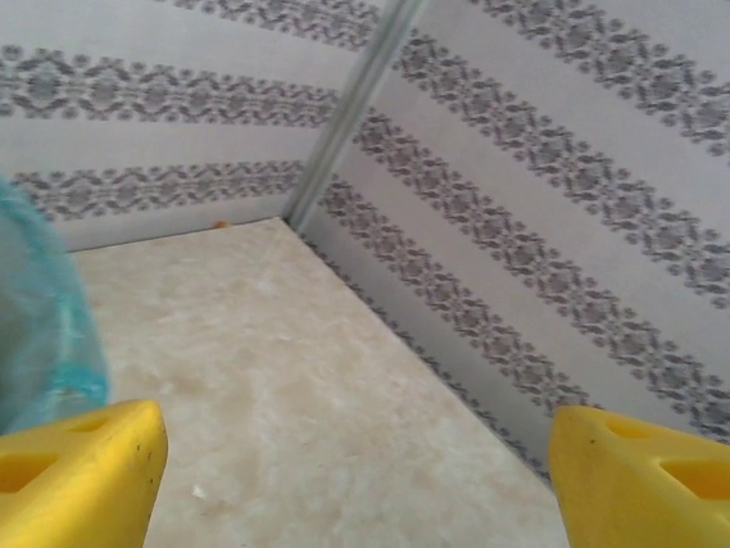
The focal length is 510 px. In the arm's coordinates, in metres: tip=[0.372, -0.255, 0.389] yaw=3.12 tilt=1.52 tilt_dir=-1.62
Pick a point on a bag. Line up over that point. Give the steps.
Bag: pixel (30, 368)
Spot straight below the gripper: below the image
Error right in the image ≈ -0.075 m
Error up in the image ≈ 0.053 m
Image right, in the arm's axes = (cos(yaw), sin(yaw)) = (cos(3.12), sin(3.12)) = (-1.000, 0.022)
Image up, in the arm's axes = (-sin(yaw), cos(yaw)) = (-0.022, -1.000)
Move = error right × image right + error up × image up = -0.075 × (-1.000, 0.022) + 0.053 × (-0.022, -1.000) = (0.074, -0.055) m
New position = tip + move = (0.372, -0.255) + (0.074, -0.055) = (0.446, -0.310) m
Distance to move = √(0.074² + (-0.055)²) = 0.092 m
Lined up already (within 0.02 m)? 0.092 ≥ 0.02, so no
